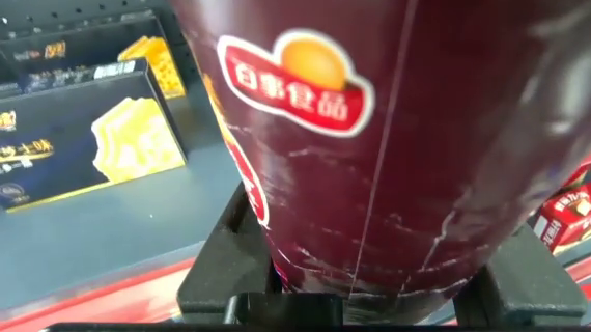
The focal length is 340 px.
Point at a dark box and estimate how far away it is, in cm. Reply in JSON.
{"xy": [88, 138], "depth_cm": 28.4}
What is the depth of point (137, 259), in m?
0.261
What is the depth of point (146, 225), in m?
0.285
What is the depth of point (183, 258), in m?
0.262
